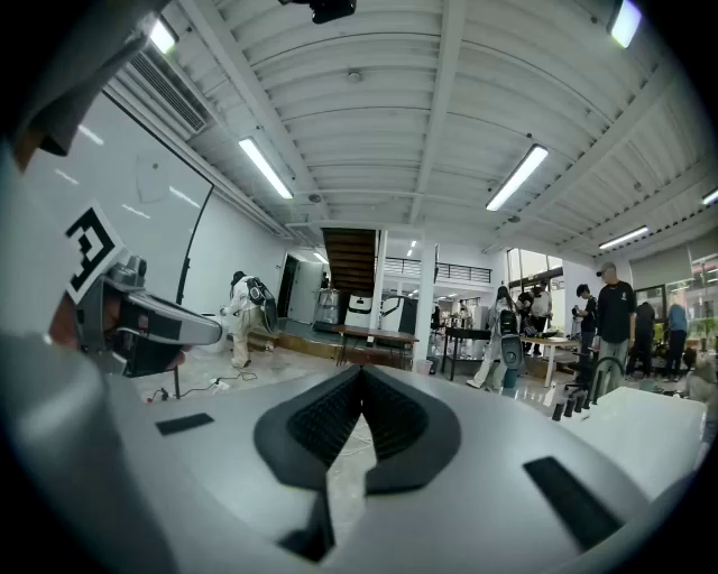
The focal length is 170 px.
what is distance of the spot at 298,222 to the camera approximately 378.9 centimetres
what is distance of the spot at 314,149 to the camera approximately 188.9 centimetres
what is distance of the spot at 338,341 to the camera approximately 336.2 centimetres
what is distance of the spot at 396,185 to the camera approximately 243.6 centimetres
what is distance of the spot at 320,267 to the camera approximately 482.7 centimetres
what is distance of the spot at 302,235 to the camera approximately 434.2 centimetres
